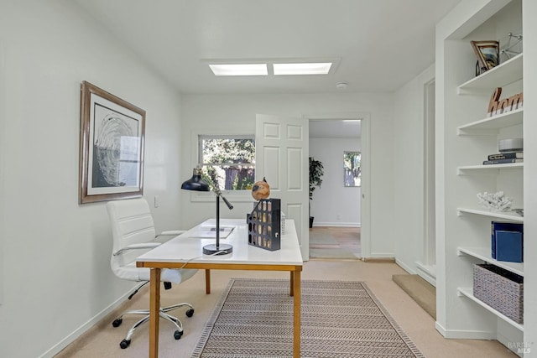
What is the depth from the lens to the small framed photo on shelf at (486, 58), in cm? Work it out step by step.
Edges: (484, 40), (484, 72)
Actual span parallel to the image plane ≈ 20.9 cm
Span in pixels = 72 - 40 = 32 px
Focal length ≈ 280 px
Distance = focal length * actual span / span in pixels = 280 * 20.9 / 32 = 182.9 cm
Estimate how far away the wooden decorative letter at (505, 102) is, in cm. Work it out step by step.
Edges: (489, 101), (523, 101)
Actual span parallel to the image plane ≈ 21.4 cm
Span in pixels = 523 - 489 = 34 px
Distance = focal length * actual span / span in pixels = 280 * 21.4 / 34 = 176.2 cm
